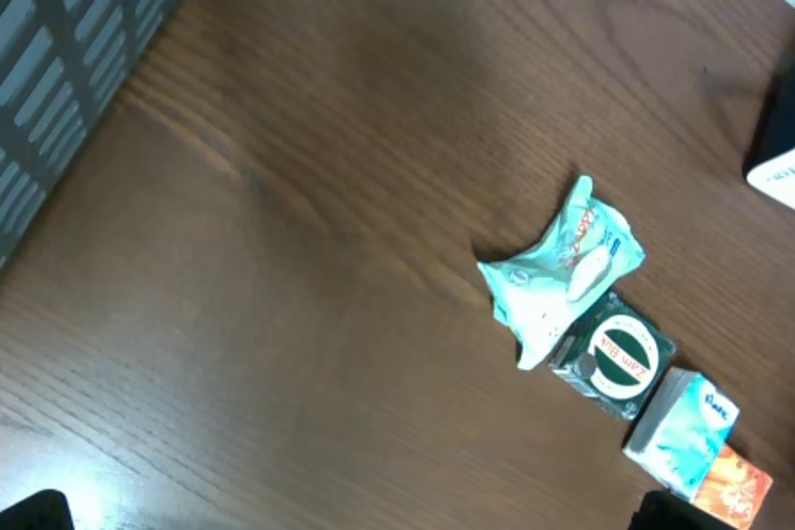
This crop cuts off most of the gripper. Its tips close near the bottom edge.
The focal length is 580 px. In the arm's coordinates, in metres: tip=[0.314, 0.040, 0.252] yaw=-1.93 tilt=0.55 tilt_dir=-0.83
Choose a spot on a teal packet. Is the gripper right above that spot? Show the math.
Teal packet: pixel (550, 281)
Going straight down, the gripper lands at: (230, 390)
Gap right in the image ≈ 0.194 m
Gap up in the image ≈ 0.067 m
Image right, in the arm's axes = (cos(yaw), sin(yaw)) = (cos(-1.93), sin(-1.93)) = (-0.352, -0.936)
Image up, in the arm's axes = (-sin(yaw), cos(yaw)) = (0.936, -0.352)
Move = gap right * image right + gap up * image up = 0.194 * (-0.352, -0.936) + 0.067 * (0.936, -0.352) = (-0.006, -0.205) m
Goal = tip + move = (0.314, 0.040) + (-0.006, -0.205) = (0.308, -0.165) m
Length of the move = sqrt((-0.006)^2 + (-0.205)^2) = 0.205 m
Lined up (within 0.02 m)? 0.205 >= 0.02, so no
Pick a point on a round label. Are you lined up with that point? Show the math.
Round label: pixel (621, 345)
Going straight down, the gripper lands at: (230, 390)
Gap right in the image ≈ 0.252 m
Gap up in the image ≈ 0.027 m
Image right, in the arm's axes = (cos(yaw), sin(yaw)) = (cos(-1.93), sin(-1.93)) = (-0.352, -0.936)
Image up, in the arm's axes = (-sin(yaw), cos(yaw)) = (0.936, -0.352)
Move = gap right * image right + gap up * image up = 0.252 * (-0.352, -0.936) + 0.027 * (0.936, -0.352) = (-0.063, -0.245) m
Goal = tip + move = (0.314, 0.040) + (-0.063, -0.245) = (0.251, -0.205) m
Length of the move = sqrt((-0.063)^2 + (-0.245)^2) = 0.253 m
Lined up (within 0.02 m)? 0.253 >= 0.02, so no
